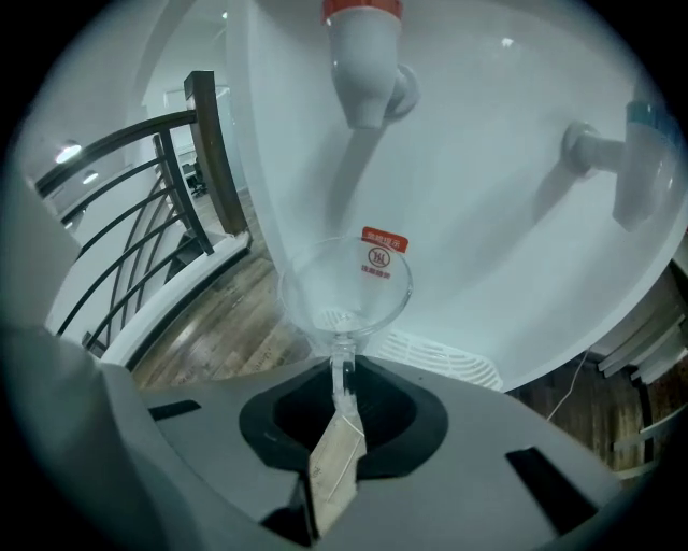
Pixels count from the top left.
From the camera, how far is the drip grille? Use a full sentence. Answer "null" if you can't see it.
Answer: The photo places the drip grille at a depth of 139 mm.
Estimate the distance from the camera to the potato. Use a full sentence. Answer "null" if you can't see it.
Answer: null
